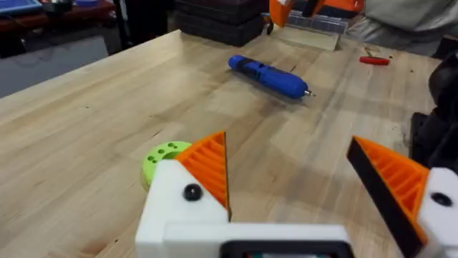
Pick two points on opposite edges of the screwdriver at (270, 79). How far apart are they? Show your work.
Real size ~ 4.4 cm
Endpoints: (267, 87), (275, 68)
Apparent size = sqrt((275 - 267)**2 + (87 - 68)**2) = 21 px
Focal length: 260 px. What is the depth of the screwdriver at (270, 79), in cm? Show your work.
Depth = focal length * real size / apparent size = 260 * 4.4 / 21 = 54.5 cm
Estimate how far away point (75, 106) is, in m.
0.497
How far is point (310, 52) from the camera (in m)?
0.772
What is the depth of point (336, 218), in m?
0.335
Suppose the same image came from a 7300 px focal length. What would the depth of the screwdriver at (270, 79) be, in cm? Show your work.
Depth = focal length * real size / apparent size = 7300 * 4.4 / 21 = 1529.5 cm
